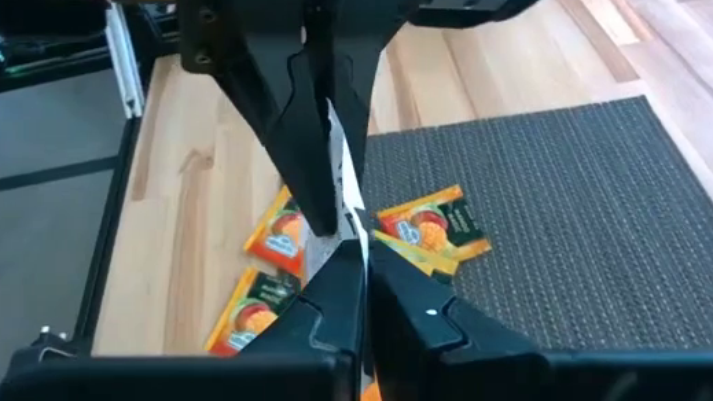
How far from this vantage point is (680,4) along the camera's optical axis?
51.1cm

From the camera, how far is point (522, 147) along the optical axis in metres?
0.43

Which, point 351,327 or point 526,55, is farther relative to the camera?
point 526,55

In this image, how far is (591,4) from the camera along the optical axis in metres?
0.53

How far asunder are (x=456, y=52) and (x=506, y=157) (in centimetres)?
15.9

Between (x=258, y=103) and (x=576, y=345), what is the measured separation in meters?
0.29

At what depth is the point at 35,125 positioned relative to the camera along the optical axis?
5.664ft

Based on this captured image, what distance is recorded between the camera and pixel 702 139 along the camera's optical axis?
1.344 feet

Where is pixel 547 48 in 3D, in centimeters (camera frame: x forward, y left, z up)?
(49.9, -20.7, 16.6)

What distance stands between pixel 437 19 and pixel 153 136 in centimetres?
40.8

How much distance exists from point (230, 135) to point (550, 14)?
394 mm

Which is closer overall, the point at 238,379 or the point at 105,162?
the point at 238,379

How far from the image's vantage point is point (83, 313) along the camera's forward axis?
385mm

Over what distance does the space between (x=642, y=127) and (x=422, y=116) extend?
19.9 cm

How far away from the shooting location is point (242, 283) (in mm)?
378

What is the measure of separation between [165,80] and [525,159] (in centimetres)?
43.5

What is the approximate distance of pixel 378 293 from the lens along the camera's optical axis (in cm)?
9.0

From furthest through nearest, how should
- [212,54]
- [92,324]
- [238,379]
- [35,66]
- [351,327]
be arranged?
[35,66], [92,324], [212,54], [351,327], [238,379]

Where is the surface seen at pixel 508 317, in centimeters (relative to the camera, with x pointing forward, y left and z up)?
(34.1, -11.2, -8.6)

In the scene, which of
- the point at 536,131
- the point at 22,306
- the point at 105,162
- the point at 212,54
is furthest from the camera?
the point at 105,162

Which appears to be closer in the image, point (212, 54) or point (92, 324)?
point (212, 54)

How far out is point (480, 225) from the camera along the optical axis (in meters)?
0.39

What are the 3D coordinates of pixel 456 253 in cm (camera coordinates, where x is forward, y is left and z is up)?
(37.1, -8.0, -4.2)
